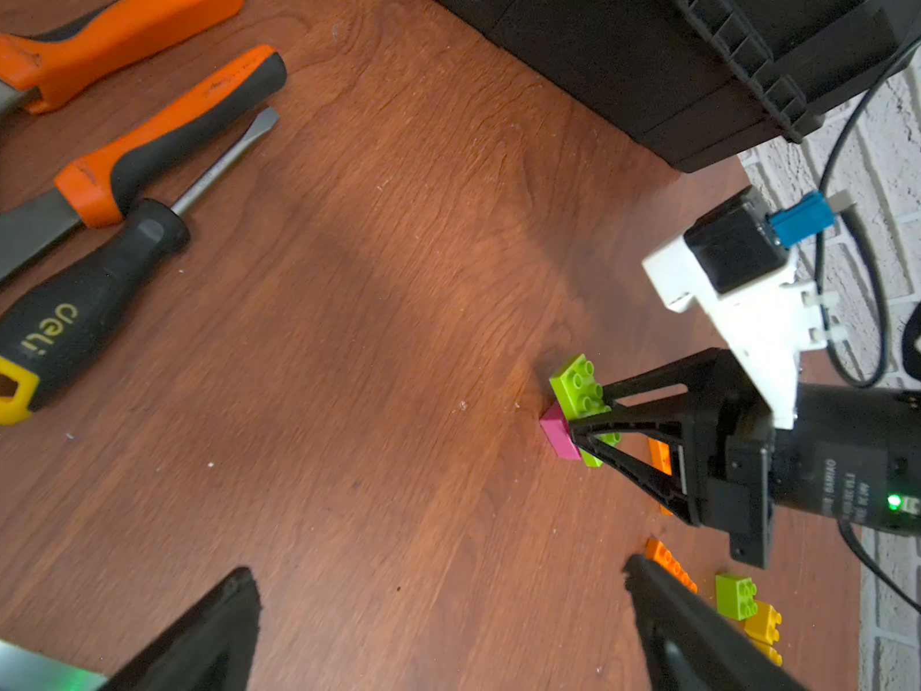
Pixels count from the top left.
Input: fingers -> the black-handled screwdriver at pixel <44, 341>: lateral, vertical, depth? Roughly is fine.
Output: 13 centimetres to the left, 4 centimetres up, 5 centimetres forward
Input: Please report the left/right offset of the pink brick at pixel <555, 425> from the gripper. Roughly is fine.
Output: 7 centimetres to the right
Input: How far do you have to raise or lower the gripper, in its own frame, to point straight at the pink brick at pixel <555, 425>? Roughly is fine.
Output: 7 centimetres down
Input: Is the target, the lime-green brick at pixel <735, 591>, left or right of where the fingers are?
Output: right
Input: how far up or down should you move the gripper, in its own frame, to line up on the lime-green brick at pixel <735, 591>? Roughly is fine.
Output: 26 centimetres down
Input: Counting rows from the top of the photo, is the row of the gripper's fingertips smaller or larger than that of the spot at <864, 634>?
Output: smaller
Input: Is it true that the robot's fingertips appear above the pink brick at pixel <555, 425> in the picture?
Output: no
